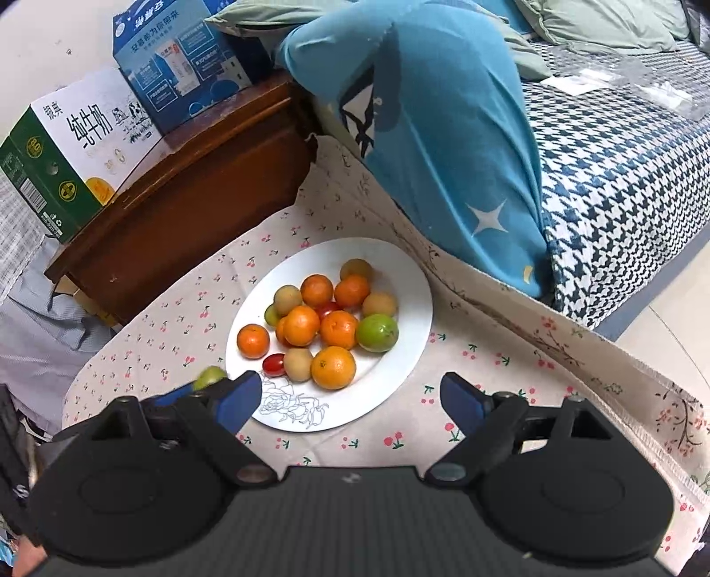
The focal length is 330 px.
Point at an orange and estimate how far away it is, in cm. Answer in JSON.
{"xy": [333, 367], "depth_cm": 23.9}
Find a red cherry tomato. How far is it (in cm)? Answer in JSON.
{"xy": [272, 365], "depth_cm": 27.6}
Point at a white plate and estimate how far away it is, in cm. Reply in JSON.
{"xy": [299, 407], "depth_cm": 24.9}
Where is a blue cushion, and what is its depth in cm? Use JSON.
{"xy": [420, 79], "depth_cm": 12.7}
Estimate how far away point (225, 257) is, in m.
0.43
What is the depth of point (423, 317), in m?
0.26
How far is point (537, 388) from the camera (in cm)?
19.4
